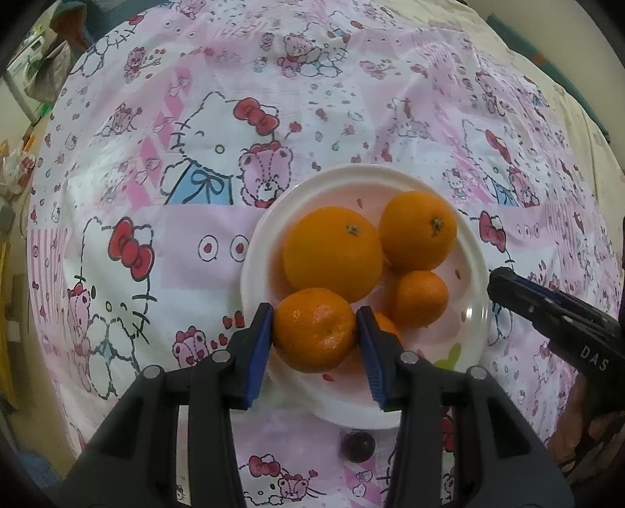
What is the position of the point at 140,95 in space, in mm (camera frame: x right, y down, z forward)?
(-181, -161, 161)

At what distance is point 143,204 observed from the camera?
14.5cm

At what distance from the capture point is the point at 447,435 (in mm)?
141

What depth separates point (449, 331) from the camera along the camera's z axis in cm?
17.0

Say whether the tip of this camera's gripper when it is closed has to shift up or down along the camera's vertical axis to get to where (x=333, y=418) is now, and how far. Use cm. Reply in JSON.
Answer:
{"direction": "down", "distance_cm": 6.8}

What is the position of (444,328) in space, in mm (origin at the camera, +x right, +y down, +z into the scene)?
(109, 65, 173)

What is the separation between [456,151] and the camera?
23.3 centimetres

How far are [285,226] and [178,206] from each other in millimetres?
81

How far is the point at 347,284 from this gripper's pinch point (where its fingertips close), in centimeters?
2.5

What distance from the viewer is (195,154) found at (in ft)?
0.555

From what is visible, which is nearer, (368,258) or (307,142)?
(368,258)

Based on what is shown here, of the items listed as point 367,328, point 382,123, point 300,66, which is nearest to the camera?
point 367,328

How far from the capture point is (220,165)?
173mm

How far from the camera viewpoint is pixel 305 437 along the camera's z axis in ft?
0.432

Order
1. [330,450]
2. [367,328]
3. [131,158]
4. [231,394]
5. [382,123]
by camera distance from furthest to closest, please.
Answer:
[382,123] > [131,158] > [330,450] > [367,328] > [231,394]

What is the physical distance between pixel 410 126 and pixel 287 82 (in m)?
0.146

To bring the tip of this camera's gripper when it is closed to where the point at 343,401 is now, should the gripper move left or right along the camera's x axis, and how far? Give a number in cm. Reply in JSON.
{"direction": "right", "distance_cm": 2.0}

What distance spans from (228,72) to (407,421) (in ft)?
1.011

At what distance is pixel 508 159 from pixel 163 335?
0.430m

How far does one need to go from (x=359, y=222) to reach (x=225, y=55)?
24.4cm

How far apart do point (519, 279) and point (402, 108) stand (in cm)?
20.7

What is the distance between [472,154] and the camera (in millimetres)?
238

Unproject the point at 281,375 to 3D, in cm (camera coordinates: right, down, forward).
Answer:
(-1.9, 7.4, 12.8)

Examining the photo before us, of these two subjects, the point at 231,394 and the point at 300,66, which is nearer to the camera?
the point at 231,394

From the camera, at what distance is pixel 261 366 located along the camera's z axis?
85mm

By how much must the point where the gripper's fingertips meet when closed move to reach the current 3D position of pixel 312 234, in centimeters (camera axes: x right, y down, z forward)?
(-0.1, -4.4, 0.4)

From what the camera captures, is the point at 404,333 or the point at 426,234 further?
the point at 404,333
